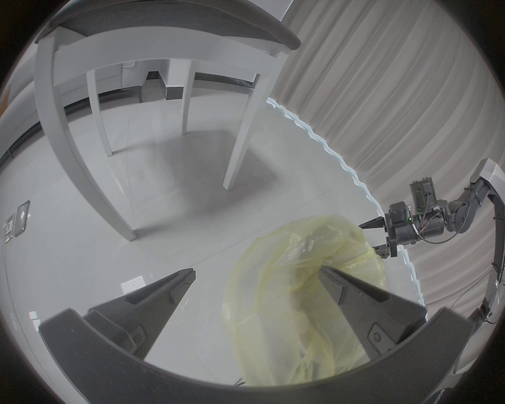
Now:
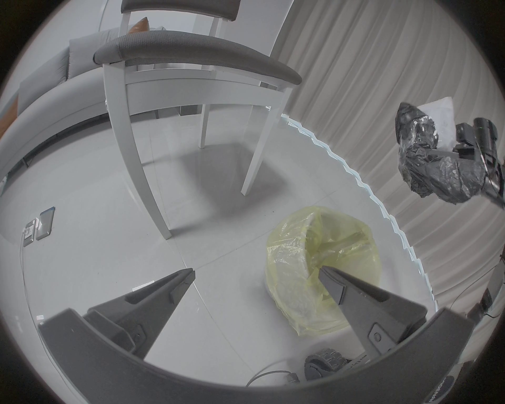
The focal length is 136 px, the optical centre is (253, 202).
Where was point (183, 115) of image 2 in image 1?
[169, 99]
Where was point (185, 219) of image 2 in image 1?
[153, 217]
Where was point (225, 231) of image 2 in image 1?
[200, 232]
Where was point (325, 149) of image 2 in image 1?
[321, 144]
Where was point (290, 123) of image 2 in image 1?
[286, 115]
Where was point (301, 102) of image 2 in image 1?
[299, 93]
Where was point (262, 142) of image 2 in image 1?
[247, 124]
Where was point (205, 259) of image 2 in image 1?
[173, 267]
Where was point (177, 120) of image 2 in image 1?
[162, 104]
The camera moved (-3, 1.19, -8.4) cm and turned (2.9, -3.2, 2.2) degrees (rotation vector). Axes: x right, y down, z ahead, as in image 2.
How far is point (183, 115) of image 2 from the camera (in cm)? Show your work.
In image 1: (169, 99)
Lens distortion: too large to triangulate
Depth ~ 86.0 cm
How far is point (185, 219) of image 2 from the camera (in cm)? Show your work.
In image 1: (153, 217)
Lens distortion: too large to triangulate
Depth ~ 42.2 cm
